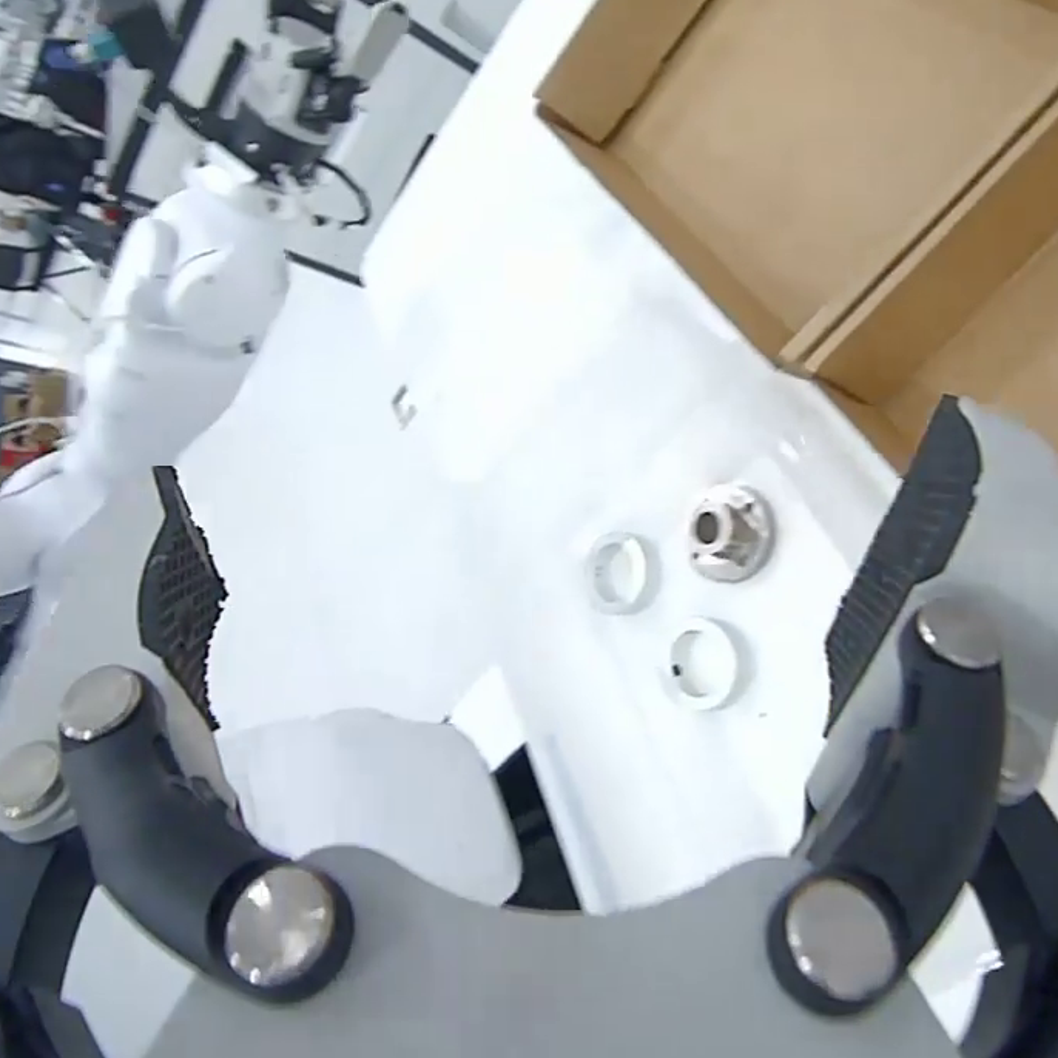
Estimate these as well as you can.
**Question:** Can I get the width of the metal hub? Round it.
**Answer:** Approximately 5 cm.

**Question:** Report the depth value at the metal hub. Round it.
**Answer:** Approximately 40 cm.

